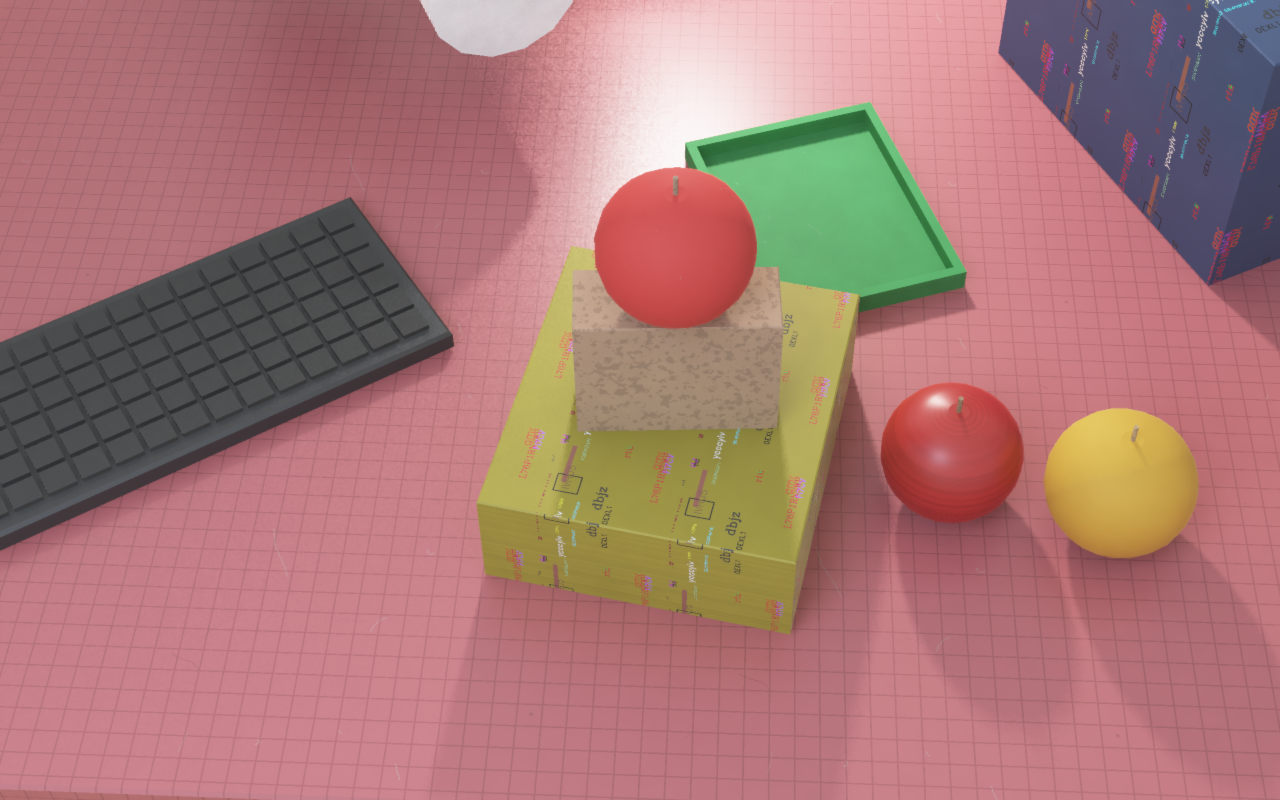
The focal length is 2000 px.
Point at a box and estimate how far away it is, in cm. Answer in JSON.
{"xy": [677, 363], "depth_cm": 97.3}
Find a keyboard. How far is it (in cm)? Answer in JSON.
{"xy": [201, 363], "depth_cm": 110.6}
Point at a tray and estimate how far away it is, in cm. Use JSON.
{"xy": [835, 206], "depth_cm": 119.9}
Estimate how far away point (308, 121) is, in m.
1.26
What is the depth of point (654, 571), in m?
0.99
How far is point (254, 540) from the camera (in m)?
1.05
